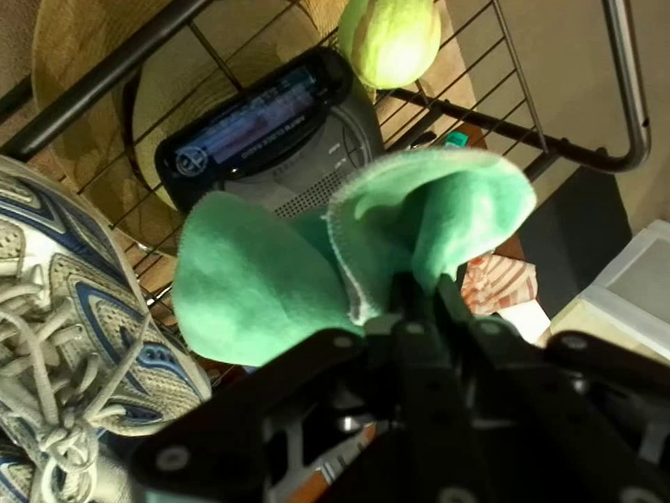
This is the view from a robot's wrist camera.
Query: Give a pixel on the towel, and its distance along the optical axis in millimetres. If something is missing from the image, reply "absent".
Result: column 252, row 280, 171 mm
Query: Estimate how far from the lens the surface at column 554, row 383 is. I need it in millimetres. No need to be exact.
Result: 99
